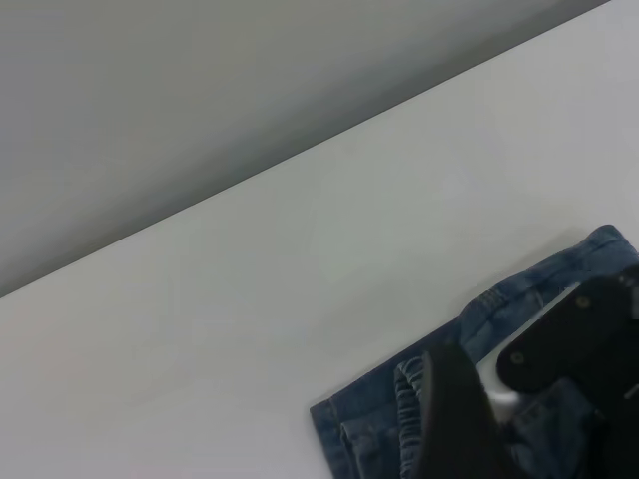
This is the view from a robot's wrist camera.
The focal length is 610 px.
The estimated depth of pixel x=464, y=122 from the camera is 45.5 cm.
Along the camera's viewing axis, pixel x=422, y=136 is 45.5 cm out.
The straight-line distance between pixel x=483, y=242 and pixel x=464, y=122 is 10.6 cm.
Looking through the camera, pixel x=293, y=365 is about 38.8 cm away.
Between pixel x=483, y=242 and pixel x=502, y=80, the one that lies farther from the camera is pixel x=502, y=80.
